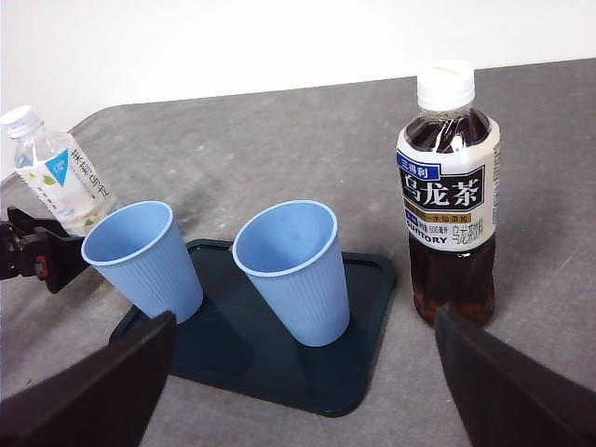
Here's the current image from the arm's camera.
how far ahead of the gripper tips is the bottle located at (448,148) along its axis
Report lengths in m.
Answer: 0.122 metres
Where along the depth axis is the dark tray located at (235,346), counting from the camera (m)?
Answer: 0.380 metres
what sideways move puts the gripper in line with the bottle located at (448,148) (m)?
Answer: right by 0.076 metres
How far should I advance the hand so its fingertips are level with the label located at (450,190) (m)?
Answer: 0.126 metres
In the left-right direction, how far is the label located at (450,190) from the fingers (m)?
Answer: right by 0.082 metres
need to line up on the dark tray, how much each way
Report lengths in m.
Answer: left by 0.064 metres and down by 0.171 metres
